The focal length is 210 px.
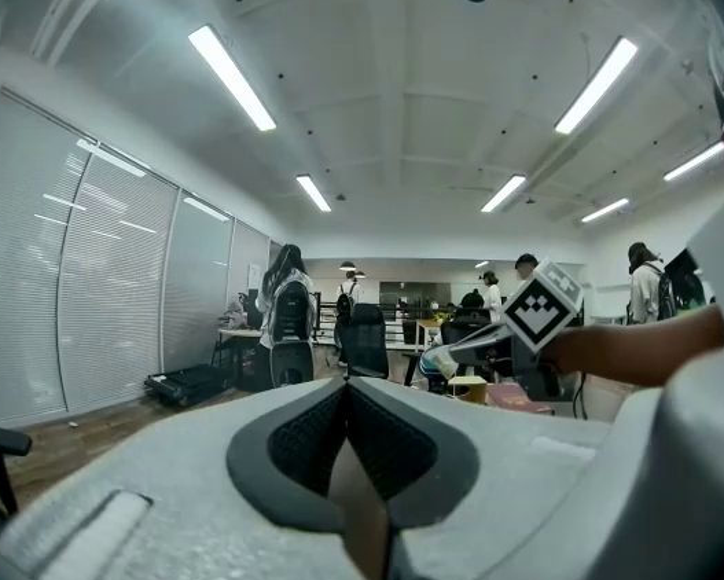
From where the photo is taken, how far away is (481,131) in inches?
98.09

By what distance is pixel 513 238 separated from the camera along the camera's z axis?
13.606 feet

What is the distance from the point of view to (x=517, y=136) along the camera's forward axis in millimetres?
2411

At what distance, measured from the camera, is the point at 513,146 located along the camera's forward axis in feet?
8.65

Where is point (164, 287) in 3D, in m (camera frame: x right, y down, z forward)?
(-2.188, 0.003, 1.743)

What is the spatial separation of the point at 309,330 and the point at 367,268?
378.0 centimetres

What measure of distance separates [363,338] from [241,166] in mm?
3295

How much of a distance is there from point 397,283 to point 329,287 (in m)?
1.71

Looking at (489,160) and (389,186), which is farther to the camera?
(389,186)

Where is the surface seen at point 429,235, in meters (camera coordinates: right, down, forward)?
(1.501, -1.194, 4.409)

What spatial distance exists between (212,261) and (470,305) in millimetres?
3168

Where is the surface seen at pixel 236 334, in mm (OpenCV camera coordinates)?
(-1368, 507, 2040)

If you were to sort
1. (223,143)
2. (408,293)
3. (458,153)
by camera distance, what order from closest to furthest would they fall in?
(223,143), (458,153), (408,293)

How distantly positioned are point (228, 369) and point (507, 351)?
301.3 cm

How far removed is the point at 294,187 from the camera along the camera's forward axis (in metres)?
3.89

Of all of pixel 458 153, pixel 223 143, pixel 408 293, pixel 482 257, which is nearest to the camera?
pixel 223 143

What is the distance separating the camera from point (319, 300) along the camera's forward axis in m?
2.47

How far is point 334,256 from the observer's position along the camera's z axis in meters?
4.69

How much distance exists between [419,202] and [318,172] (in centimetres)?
233.0

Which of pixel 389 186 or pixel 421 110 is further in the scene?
pixel 389 186

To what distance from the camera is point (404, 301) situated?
5.08 metres

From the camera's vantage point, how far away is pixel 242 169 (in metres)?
2.79

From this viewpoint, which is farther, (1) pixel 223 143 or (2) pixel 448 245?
(2) pixel 448 245
